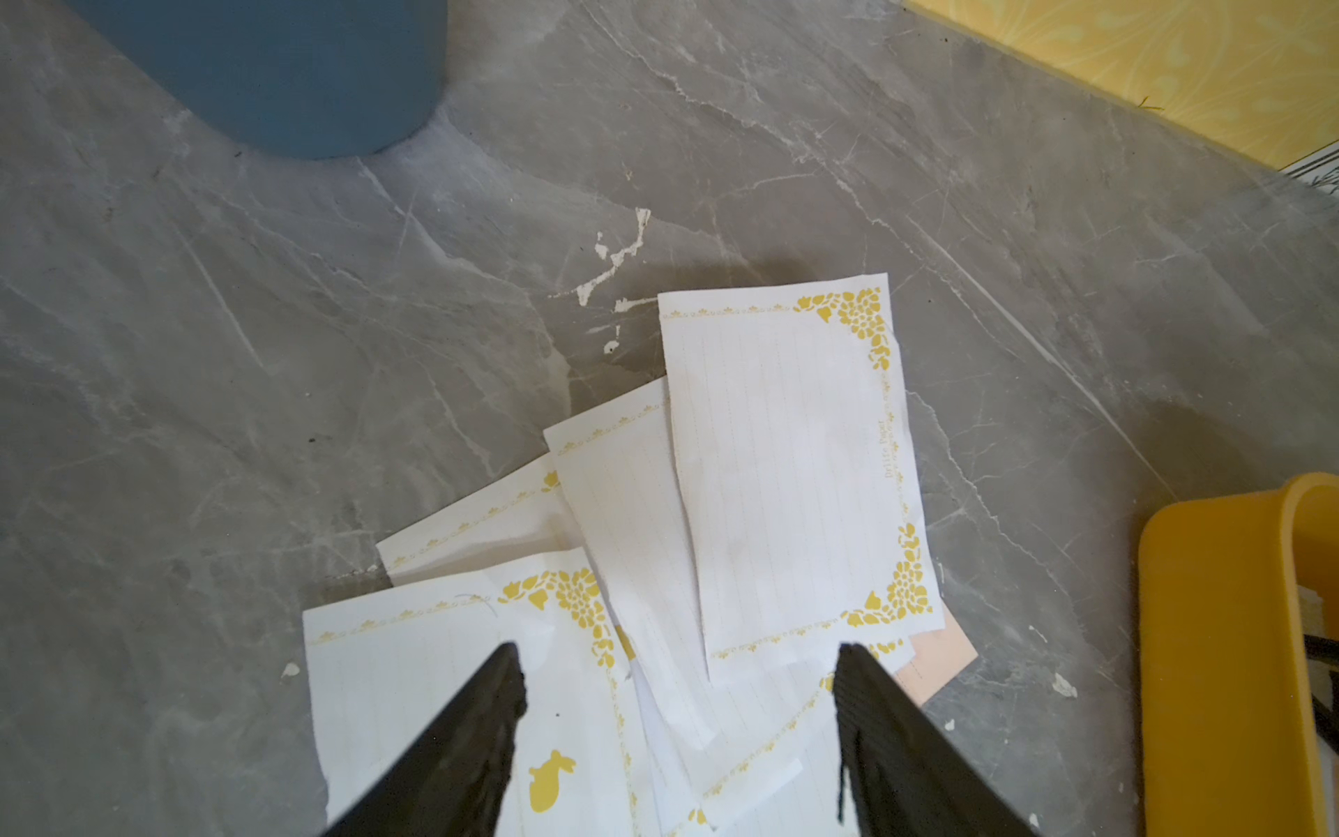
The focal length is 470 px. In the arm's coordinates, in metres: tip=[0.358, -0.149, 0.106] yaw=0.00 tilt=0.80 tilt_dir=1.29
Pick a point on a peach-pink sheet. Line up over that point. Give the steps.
Peach-pink sheet: pixel (943, 664)
Going straight down, the gripper lands at: (612, 618)
Error right in the picture ≈ 0.141 m
Error up in the picture ≈ -0.021 m
Picture right, in the arm's axes = (cos(yaw), sin(yaw)) = (cos(0.00), sin(0.00)) = (1.000, 0.000)
Picture up, in the arm's axes = (-sin(yaw), cos(yaw)) = (0.000, 1.000)
Move = error right · picture right + error up · picture up = 0.141 · (1.000, 0.000) + (-0.021) · (0.000, 1.000) = (0.141, -0.021) m
Target = tip + move = (0.358, -0.149) + (0.141, -0.021) = (0.499, -0.170) m
Length of the move = √(0.141² + (-0.021)²) = 0.143 m
Lined up before the move (within 0.02 m)? 0.143 ≥ 0.02, so no
